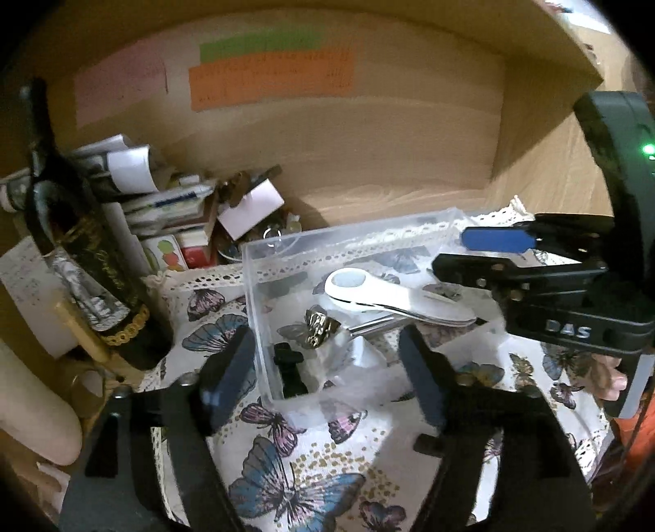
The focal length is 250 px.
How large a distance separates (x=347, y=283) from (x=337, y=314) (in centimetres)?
3.6

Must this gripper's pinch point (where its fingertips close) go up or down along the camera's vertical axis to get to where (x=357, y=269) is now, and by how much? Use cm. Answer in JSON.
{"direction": "up", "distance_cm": 2.8}

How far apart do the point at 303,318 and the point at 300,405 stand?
0.446ft

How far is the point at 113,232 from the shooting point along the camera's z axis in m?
0.159

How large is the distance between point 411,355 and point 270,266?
0.202 metres

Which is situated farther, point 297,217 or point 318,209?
point 318,209

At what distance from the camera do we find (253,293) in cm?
18.1

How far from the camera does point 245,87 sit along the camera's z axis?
0.775ft

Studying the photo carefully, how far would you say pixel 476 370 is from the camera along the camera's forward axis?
188 mm

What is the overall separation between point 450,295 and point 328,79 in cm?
30.7

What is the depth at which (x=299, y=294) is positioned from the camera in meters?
0.275

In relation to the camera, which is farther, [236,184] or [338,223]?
[338,223]

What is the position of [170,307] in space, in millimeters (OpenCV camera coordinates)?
(-177, 50, 242)

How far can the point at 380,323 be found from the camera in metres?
0.229

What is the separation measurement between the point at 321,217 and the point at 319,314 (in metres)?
0.202

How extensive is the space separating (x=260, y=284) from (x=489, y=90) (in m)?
0.502

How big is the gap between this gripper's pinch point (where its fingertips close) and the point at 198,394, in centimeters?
7.6

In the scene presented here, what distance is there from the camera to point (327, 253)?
0.308 metres

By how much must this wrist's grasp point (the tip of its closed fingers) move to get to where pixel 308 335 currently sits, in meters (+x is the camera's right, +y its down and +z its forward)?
(-0.017, 0.033, 0.099)

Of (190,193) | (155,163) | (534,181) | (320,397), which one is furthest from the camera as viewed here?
(534,181)

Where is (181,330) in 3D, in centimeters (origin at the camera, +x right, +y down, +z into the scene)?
(-15.6, 7.2, 23.0)

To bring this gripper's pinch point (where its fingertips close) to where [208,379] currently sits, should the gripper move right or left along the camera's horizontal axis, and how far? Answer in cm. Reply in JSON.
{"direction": "left", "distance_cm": 4.1}

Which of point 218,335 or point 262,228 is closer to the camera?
point 218,335

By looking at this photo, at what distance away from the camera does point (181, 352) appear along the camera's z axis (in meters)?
0.202

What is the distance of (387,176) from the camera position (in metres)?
0.369

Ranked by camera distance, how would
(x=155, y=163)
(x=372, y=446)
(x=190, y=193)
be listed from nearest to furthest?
(x=372, y=446) < (x=190, y=193) < (x=155, y=163)

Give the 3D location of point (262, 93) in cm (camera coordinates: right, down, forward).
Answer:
(-7.9, -20.8, 24.8)
